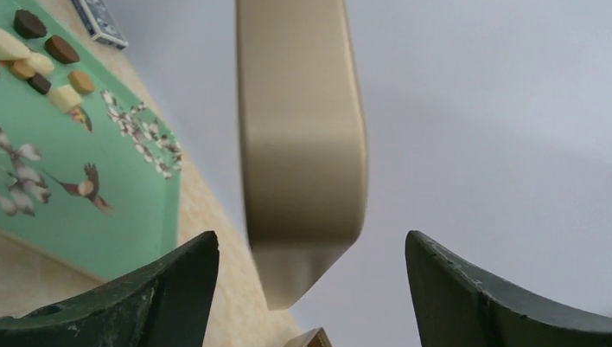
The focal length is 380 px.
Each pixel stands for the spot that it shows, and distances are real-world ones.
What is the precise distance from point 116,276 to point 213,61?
40.8 centimetres

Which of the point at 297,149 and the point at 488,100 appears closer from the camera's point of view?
the point at 297,149

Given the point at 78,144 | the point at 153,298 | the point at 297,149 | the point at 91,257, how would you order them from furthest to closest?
the point at 78,144
the point at 91,257
the point at 153,298
the point at 297,149

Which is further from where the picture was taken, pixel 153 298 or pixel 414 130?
pixel 414 130

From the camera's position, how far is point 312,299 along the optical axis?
716 millimetres

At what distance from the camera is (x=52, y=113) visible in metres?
0.400

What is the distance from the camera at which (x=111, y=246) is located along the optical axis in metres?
0.378

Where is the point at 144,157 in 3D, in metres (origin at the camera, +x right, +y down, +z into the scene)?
(-0.218, -0.021, 0.517)

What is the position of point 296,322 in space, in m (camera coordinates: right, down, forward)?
(-0.017, 0.282, 0.698)

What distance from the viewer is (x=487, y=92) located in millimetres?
612

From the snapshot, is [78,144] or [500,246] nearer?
[78,144]

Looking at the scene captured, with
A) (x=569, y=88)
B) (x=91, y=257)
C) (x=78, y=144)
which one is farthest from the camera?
(x=569, y=88)

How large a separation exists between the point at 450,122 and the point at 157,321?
0.622 metres

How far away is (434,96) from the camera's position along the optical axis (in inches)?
24.71

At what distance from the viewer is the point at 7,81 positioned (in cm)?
36.8

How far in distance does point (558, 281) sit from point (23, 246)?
2.622ft

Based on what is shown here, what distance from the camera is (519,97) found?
0.605m

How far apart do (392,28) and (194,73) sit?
1.118ft

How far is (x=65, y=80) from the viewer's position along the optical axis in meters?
0.448

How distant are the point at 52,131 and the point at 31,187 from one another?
0.259 feet

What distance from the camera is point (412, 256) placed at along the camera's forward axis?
0.137 m

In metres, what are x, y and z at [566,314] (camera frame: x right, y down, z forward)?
(0.053, 0.028, 0.071)

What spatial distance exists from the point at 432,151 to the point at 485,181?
10.7 centimetres
